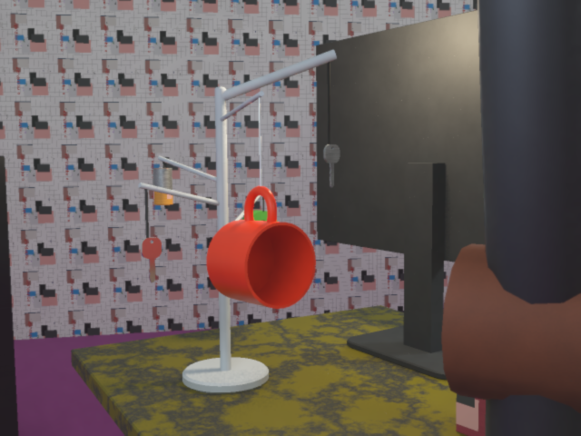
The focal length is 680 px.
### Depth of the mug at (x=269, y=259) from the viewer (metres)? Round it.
0.8 metres.

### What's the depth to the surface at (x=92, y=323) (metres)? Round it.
3.9 metres.

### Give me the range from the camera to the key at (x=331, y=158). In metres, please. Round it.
0.9 metres.

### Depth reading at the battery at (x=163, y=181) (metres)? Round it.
0.9 metres.

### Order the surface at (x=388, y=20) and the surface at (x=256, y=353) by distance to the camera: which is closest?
The surface at (x=256, y=353).

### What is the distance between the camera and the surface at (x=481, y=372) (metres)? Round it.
0.4 metres.

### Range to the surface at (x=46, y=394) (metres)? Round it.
3.0 metres.

